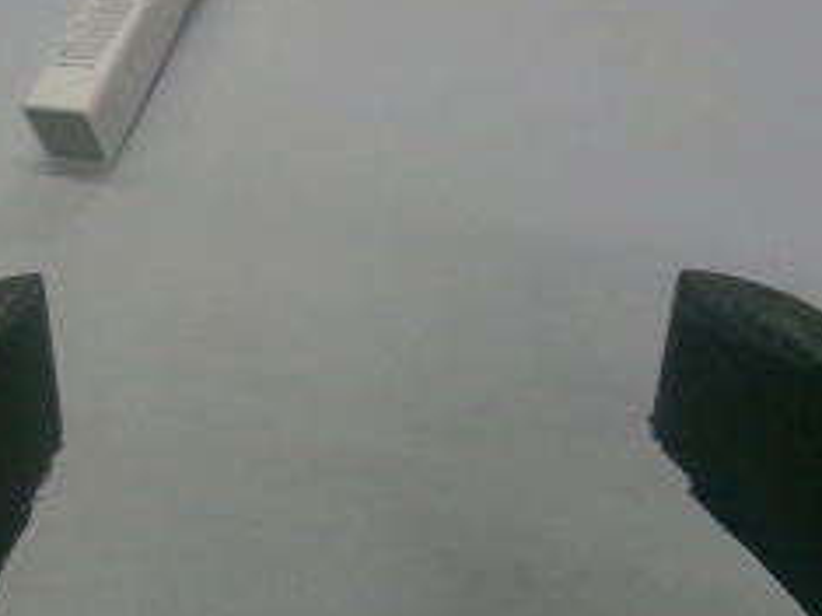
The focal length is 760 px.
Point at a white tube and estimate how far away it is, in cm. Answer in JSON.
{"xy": [124, 33], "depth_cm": 19.3}
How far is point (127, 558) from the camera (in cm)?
13.9
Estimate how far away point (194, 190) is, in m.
0.188
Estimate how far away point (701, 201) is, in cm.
17.3
